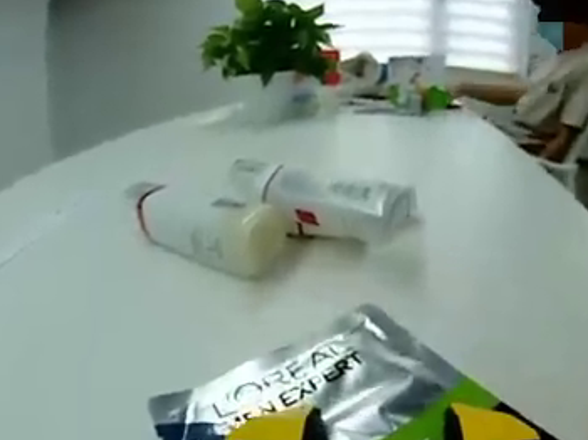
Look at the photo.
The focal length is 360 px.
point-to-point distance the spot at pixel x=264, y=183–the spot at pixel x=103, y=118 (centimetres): 312
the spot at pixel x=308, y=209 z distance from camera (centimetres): 21
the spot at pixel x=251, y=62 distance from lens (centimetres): 81
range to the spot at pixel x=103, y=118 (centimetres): 271
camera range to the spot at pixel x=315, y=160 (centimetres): 47
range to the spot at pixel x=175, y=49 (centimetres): 236
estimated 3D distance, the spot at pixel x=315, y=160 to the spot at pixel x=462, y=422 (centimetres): 41
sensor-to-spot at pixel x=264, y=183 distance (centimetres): 23
